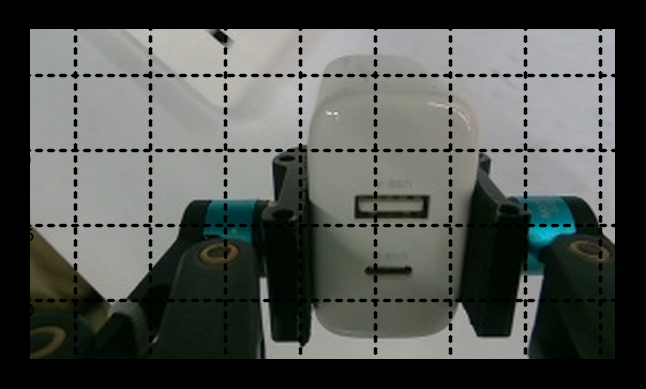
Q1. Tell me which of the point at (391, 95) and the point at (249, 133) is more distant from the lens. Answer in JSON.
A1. {"result": "point at (249, 133)"}

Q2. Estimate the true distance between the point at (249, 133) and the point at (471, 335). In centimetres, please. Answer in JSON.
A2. {"result_cm": 16.1}

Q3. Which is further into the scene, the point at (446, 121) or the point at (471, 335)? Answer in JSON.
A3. {"result": "point at (471, 335)"}

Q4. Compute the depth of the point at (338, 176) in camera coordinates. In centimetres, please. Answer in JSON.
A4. {"result_cm": 8.7}

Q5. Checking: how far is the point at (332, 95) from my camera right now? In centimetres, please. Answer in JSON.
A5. {"result_cm": 8.4}

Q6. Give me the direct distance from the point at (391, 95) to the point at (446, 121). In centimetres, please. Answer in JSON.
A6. {"result_cm": 1.2}

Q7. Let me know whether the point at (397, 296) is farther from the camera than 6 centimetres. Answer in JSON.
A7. {"result": true}

